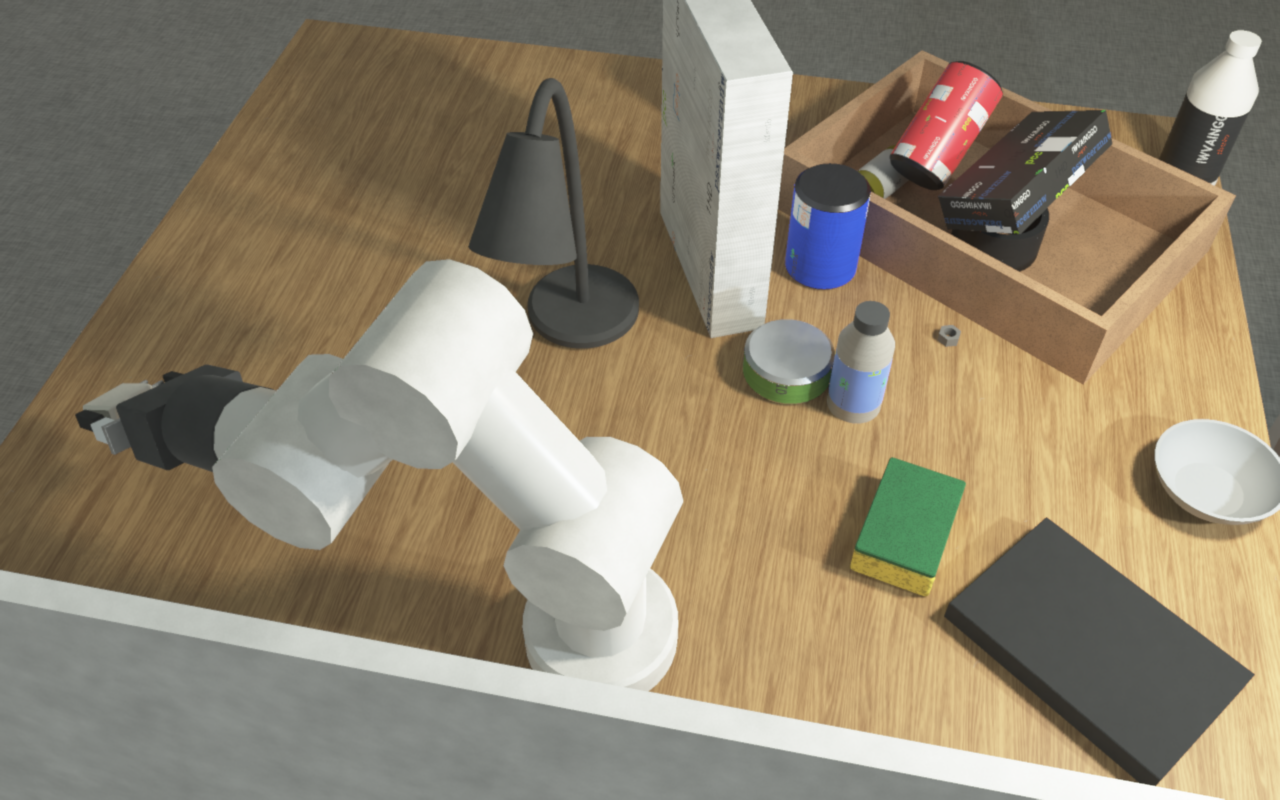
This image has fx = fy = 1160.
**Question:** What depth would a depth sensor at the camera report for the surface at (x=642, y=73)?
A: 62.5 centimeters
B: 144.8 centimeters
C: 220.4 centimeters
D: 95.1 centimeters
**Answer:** B

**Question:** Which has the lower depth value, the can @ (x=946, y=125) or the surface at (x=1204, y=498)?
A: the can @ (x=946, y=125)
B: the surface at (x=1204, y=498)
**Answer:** B

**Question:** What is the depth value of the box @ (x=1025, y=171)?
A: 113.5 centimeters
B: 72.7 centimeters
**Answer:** A

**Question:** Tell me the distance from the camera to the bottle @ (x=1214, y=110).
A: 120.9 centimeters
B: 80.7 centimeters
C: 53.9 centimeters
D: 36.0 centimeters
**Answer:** A

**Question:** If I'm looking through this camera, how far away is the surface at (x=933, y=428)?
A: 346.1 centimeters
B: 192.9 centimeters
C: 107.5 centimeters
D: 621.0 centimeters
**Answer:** C

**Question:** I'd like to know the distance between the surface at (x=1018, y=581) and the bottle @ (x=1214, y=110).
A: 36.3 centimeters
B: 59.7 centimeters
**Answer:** B

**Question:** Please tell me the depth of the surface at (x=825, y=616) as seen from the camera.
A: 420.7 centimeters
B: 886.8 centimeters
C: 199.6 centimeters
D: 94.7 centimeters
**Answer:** D

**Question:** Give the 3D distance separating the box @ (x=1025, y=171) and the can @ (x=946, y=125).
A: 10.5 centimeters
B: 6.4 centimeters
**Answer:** A

